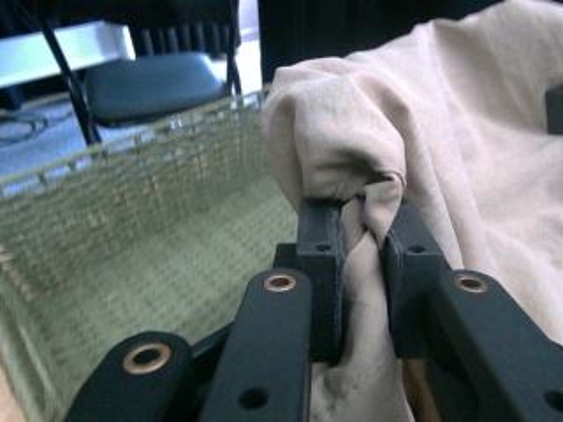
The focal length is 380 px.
nearer to lens (the spot at pixel <136, 94> / the spot at pixel <488, 50>)	the spot at pixel <488, 50>
nearer to lens (the spot at pixel <164, 315> / the spot at pixel <477, 183>)	the spot at pixel <477, 183>
nearer to lens (the spot at pixel <116, 227> / the spot at pixel <30, 185>)	the spot at pixel <30, 185>
depth at the spot at pixel <106, 155>	0.331 m
the spot at pixel <116, 227> distance from the spot at pixel <136, 94>	0.805 m
